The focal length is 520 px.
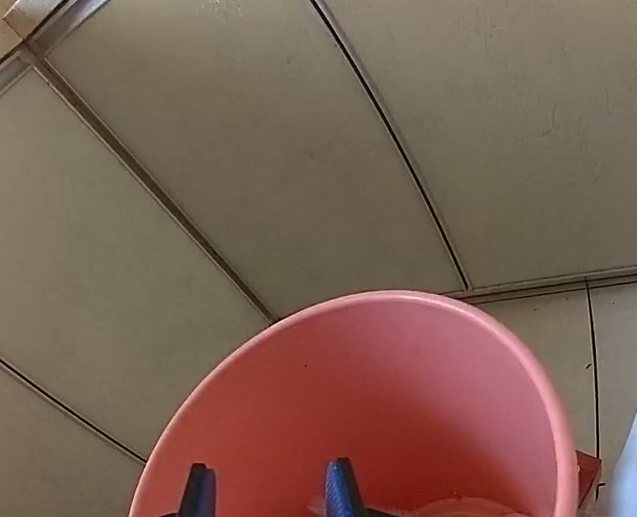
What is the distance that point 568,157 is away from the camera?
0.587 m

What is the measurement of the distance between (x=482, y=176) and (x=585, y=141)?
14.6 centimetres

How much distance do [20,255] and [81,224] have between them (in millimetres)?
109

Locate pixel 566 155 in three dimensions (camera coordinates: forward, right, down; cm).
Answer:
(58.6, 30.8, -13.8)

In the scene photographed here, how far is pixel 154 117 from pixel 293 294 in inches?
15.54

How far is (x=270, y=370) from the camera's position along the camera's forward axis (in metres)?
0.303

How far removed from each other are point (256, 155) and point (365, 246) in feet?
0.706

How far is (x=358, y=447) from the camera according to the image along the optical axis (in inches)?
13.40

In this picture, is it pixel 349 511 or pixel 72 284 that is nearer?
pixel 349 511

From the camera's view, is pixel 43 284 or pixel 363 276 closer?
pixel 43 284

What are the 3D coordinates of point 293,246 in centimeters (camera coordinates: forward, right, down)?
(82.5, -4.0, -1.9)

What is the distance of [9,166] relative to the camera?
1.884ft

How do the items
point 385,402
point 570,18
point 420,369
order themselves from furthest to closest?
1. point 570,18
2. point 385,402
3. point 420,369

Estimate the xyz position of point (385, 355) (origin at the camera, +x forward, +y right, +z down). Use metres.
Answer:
(0.293, 0.039, 0.055)

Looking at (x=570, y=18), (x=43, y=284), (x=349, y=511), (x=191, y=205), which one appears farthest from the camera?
(x=191, y=205)

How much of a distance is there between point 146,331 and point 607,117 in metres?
0.681

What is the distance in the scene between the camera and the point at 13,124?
0.588 meters

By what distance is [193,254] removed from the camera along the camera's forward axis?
837 mm

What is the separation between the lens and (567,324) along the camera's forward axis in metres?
0.717

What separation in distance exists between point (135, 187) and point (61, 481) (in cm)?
44.4

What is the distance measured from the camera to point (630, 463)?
15.8 centimetres

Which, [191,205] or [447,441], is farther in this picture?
[191,205]

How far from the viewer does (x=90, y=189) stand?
68.1 centimetres
